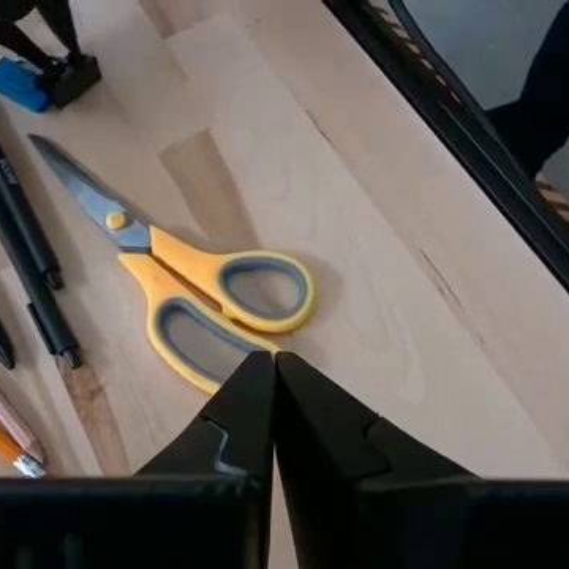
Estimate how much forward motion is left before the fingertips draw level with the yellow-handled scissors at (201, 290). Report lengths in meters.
It's 0.135 m.
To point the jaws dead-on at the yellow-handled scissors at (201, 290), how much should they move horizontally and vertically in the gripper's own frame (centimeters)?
It's 2.7 cm to the left and 2.9 cm down.
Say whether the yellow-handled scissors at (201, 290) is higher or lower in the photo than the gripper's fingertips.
In the photo, the yellow-handled scissors at (201, 290) appears higher than the gripper's fingertips.
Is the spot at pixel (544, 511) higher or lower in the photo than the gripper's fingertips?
The spot at pixel (544, 511) is lower in the photo.
